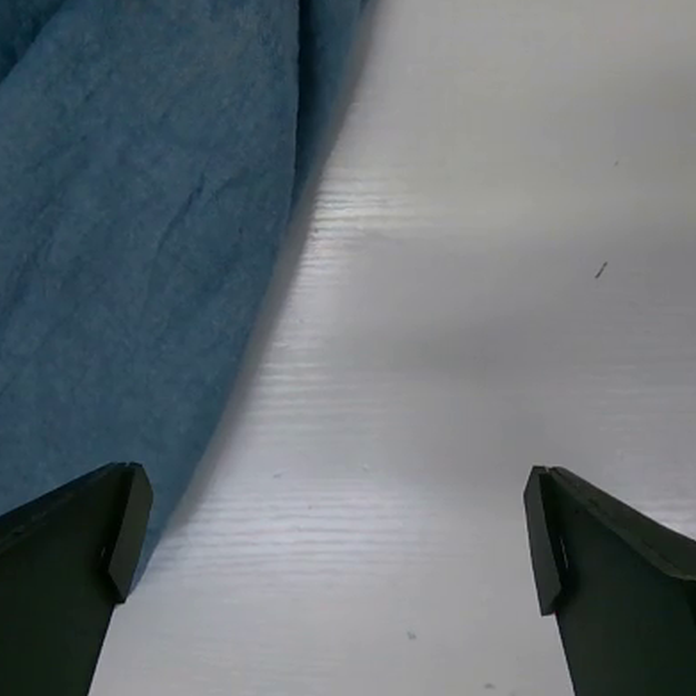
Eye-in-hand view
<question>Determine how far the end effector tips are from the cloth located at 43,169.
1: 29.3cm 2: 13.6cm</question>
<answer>2</answer>
